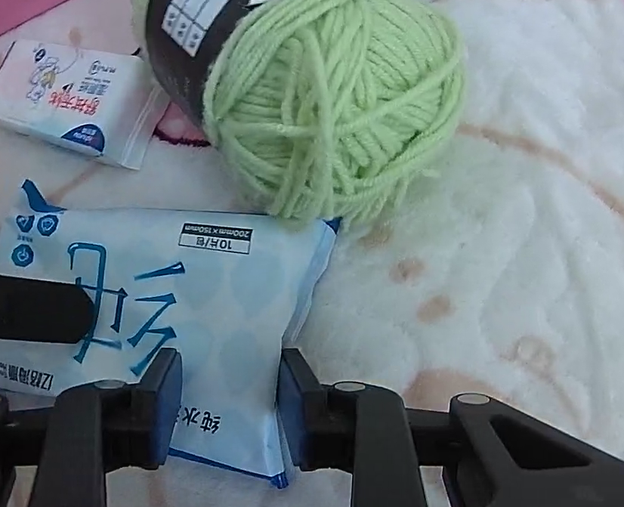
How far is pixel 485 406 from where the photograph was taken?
0.105 metres

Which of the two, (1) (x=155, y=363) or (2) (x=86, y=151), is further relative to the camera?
(2) (x=86, y=151)

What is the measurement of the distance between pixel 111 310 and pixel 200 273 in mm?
30

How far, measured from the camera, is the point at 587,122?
17.9 centimetres

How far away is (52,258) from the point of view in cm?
17.9

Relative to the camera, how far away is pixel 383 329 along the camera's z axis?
0.549 feet

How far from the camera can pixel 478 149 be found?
18.2 cm

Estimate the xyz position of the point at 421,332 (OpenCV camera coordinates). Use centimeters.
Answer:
(3.3, 2.3, 16.5)

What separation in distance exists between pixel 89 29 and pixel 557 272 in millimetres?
219

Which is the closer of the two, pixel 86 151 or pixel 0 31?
pixel 86 151

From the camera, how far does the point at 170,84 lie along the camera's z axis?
0.155 meters

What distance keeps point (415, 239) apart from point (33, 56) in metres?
0.175

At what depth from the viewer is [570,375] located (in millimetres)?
153

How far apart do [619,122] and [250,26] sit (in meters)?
0.135

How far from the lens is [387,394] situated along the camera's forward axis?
0.110 meters

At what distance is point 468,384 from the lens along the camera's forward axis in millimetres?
157

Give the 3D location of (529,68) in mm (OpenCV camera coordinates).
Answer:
(82, -66, 189)

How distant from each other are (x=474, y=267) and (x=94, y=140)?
0.137m

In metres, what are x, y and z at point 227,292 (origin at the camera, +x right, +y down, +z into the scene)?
(-0.023, 0.010, 0.150)

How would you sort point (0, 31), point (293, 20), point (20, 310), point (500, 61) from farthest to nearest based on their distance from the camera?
point (0, 31) → point (500, 61) → point (20, 310) → point (293, 20)

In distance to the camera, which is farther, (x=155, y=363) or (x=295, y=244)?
(x=295, y=244)

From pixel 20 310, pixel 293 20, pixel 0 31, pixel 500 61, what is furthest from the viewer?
pixel 0 31

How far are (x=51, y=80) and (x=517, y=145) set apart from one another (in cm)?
17.9
